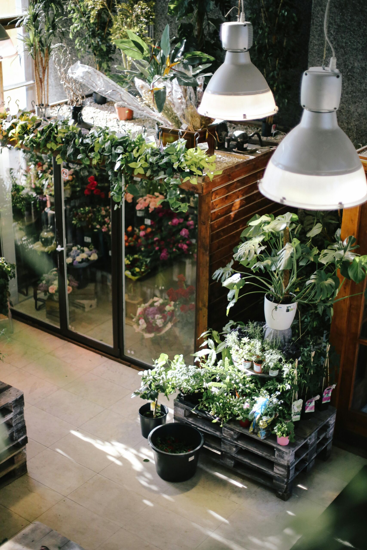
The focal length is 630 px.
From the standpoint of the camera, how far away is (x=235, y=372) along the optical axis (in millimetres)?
4730

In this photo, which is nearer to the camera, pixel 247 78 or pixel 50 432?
pixel 247 78

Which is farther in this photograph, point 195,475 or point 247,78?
point 195,475

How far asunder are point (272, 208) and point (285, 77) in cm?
116

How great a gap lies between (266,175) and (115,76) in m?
3.06

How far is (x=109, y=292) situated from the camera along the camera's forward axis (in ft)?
20.0

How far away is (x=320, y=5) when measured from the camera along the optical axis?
498 centimetres

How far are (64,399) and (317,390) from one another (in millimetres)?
2326

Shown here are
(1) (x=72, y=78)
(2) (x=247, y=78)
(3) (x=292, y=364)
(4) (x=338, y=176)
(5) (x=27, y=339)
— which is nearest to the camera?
(4) (x=338, y=176)

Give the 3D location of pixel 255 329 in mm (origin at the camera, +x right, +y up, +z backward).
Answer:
(564, -425, -4898)

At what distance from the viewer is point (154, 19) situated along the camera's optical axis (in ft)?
19.4

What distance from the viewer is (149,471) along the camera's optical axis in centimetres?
486

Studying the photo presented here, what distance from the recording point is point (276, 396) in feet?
14.9

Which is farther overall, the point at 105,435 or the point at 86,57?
the point at 86,57

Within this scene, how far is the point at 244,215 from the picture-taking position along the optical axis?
17.7 feet

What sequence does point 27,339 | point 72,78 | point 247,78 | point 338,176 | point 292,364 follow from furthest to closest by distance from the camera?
point 27,339
point 72,78
point 292,364
point 247,78
point 338,176

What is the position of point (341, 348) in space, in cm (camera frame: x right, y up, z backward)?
(123, -57, -487)

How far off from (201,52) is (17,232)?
2.89 meters

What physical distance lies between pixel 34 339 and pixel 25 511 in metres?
2.48

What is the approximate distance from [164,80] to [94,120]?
59.9 inches

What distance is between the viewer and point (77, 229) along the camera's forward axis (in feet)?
20.1

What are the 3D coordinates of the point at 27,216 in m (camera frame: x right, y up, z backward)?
(-1.63, 0.61, -6.55)

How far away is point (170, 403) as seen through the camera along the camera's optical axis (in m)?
5.68
